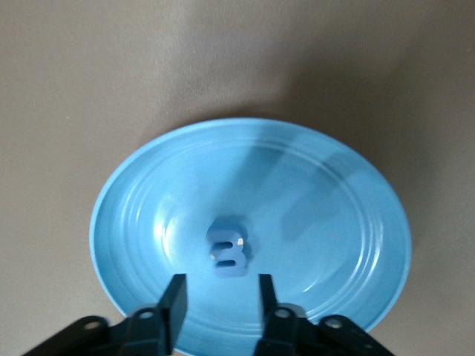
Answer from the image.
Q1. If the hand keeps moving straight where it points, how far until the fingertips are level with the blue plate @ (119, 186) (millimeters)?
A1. About 10 millimeters.

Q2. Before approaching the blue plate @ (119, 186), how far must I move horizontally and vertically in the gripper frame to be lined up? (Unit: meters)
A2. 0.061 meters left / 0.058 meters up.

